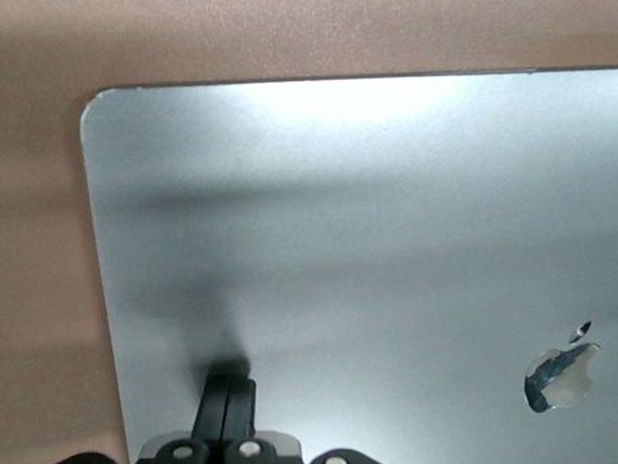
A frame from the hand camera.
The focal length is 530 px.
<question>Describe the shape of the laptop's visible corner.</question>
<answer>Rounded</answer>
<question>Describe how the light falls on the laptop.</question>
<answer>Light reflects off the metallic laptop, leaving a bright glare near its top edge and soft, darker shadows elsewhere.</answer>
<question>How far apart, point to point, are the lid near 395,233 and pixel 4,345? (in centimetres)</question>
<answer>11.9</answer>
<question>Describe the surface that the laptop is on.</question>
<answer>The laptop is on a plain, brownish-tan surface.</answer>
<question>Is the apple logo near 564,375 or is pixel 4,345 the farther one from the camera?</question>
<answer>apple logo near 564,375</answer>
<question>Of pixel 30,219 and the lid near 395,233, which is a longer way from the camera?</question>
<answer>lid near 395,233</answer>
